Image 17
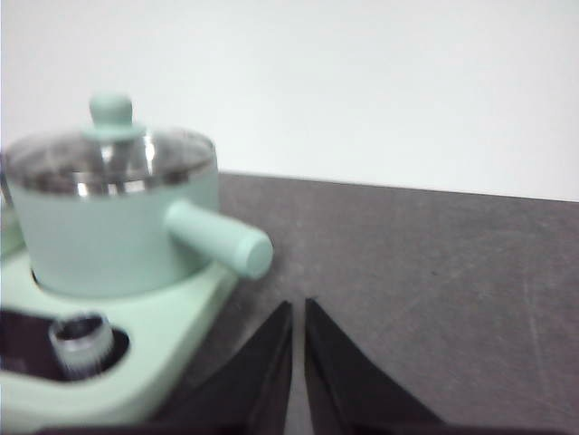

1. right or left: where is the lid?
left
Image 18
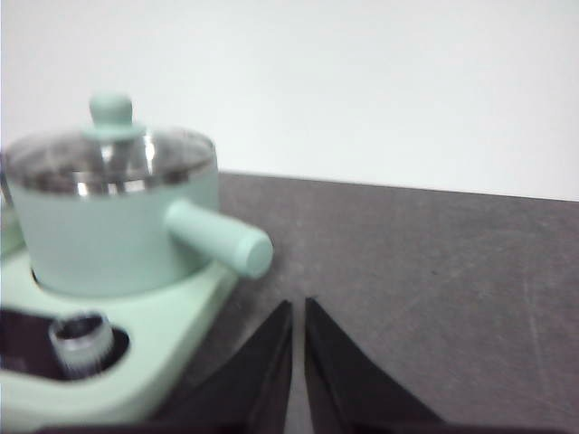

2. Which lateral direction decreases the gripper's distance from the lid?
left
